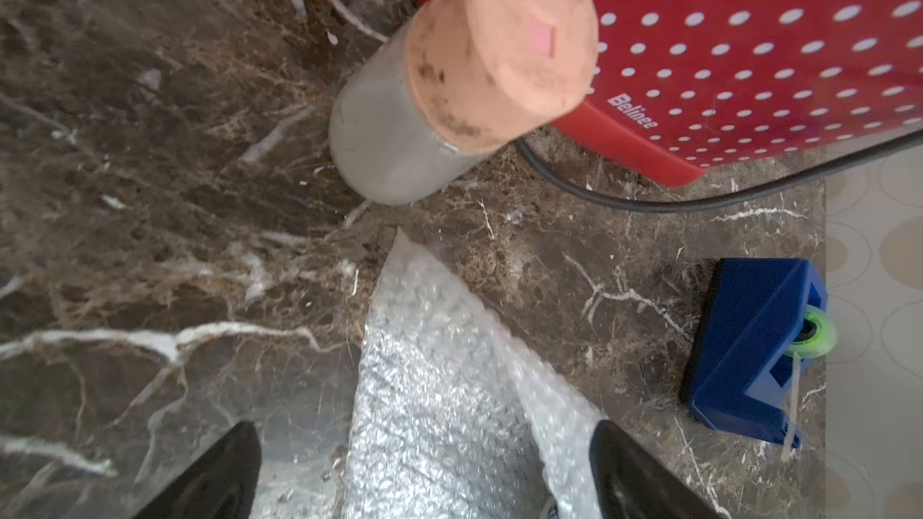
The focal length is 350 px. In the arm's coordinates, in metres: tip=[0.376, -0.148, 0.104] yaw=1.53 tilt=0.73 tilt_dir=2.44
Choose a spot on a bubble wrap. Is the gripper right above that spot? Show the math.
Bubble wrap: pixel (467, 409)
Spot straight below the gripper: (337, 366)
Offset right in the image: about 0.079 m
Offset up in the image: about -0.033 m
Image right, in the arm's axes = (cos(yaw), sin(yaw)) = (cos(1.53), sin(1.53)) = (0.041, 0.999)
Image up, in the arm's axes = (-sin(yaw), cos(yaw)) = (-0.999, 0.041)
Move = offset right * image right + offset up * image up = 0.079 * (0.041, 0.999) + (-0.033) * (-0.999, 0.041) = (0.036, 0.078) m
Goal = tip + move = (0.376, -0.148) + (0.036, 0.078) = (0.412, -0.070) m
Length of the move = sqrt(0.036^2 + 0.078^2) = 0.086 m
Lined up (within 0.02 m)? 0.086 >= 0.02, so no
